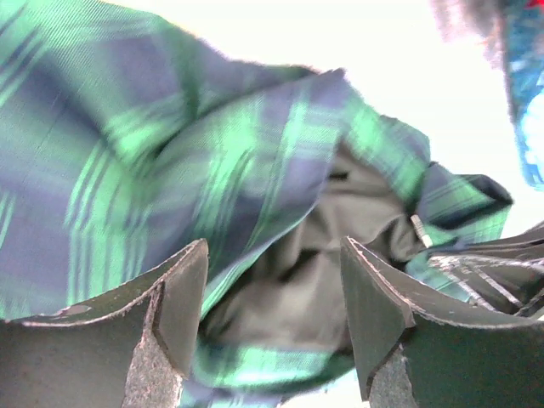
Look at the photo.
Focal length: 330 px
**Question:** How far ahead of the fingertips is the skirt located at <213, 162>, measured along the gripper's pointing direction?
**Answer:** The skirt located at <213, 162>: 8.2 cm.

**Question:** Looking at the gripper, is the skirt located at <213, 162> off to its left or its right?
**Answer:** The answer is left.

